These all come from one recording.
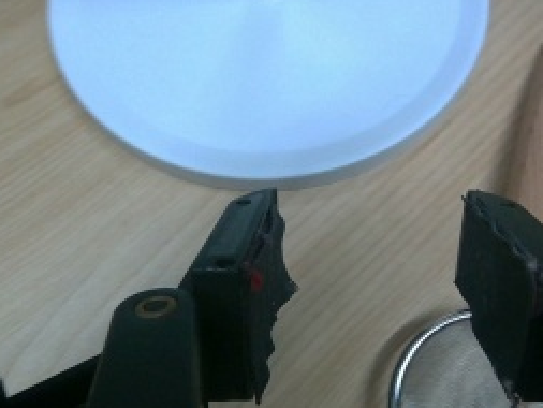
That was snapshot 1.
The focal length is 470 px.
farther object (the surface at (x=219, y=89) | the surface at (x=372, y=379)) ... the surface at (x=219, y=89)
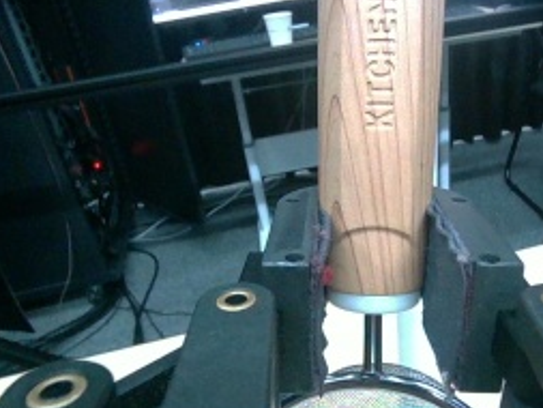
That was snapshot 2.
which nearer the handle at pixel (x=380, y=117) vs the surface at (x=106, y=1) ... the handle at pixel (x=380, y=117)
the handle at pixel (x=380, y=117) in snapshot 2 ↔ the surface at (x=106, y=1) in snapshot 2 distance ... 175.3 cm
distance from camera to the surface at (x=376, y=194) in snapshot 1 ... 19.5 cm
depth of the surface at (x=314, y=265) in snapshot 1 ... 18.8 cm
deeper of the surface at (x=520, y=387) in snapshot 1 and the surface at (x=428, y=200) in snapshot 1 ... the surface at (x=428, y=200) in snapshot 1
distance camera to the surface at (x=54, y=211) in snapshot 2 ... 145.6 cm
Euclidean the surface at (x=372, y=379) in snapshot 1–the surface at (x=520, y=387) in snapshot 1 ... 10.3 cm
